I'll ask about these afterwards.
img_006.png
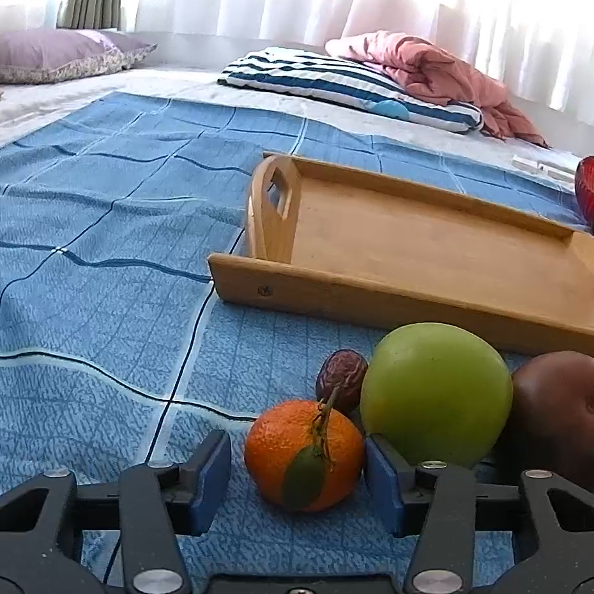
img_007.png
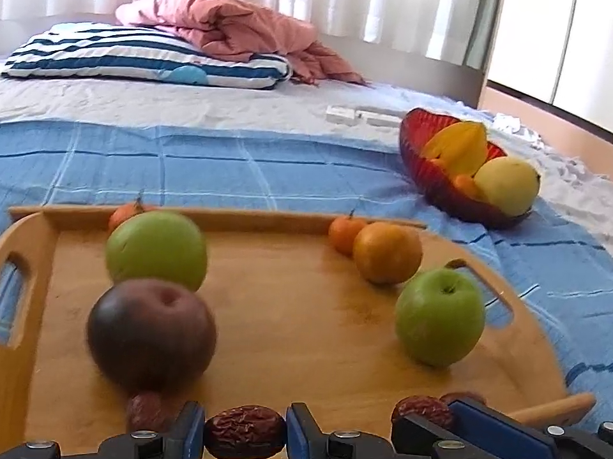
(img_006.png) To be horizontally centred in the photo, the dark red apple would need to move left.
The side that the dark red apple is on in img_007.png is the left.
